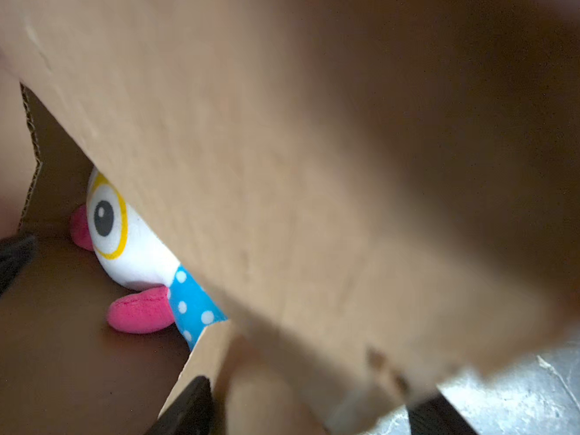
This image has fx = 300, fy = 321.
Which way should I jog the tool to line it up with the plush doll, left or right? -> left
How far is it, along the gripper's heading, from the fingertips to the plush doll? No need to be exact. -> around 10 centimetres
